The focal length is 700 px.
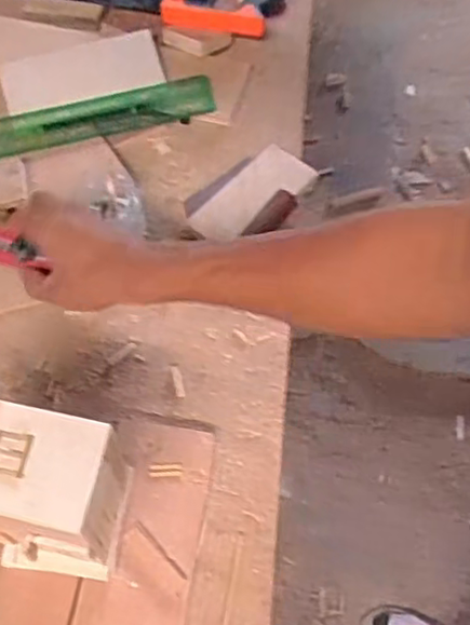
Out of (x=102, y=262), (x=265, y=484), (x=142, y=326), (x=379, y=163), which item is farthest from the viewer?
(x=379, y=163)

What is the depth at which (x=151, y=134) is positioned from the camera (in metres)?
0.76

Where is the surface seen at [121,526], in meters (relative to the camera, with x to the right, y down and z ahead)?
(-0.089, 0.166, 0.531)

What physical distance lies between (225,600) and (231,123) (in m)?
0.49

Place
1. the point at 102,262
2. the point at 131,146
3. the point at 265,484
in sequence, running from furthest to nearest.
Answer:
the point at 131,146, the point at 265,484, the point at 102,262

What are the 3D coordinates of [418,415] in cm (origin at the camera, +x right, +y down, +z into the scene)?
(36.5, 21.0, 145.6)

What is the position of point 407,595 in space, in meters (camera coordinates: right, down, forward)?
(0.311, 0.519, 1.299)

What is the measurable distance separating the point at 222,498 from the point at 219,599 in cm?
7.9

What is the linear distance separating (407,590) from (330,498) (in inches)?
8.32

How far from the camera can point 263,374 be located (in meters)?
0.64

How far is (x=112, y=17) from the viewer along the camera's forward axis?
826 millimetres

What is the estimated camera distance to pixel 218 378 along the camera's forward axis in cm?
63.1

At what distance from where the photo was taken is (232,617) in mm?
530

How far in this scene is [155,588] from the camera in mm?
519

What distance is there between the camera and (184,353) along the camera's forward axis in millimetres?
640

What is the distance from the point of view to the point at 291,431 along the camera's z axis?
1423 millimetres

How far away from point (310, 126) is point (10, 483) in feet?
4.83

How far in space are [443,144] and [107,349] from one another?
53.73 inches

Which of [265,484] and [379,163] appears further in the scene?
[379,163]

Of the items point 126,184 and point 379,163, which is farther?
point 379,163

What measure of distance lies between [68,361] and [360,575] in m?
0.89

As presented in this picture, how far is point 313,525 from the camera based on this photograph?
1340 millimetres

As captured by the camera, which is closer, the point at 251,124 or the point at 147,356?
the point at 147,356
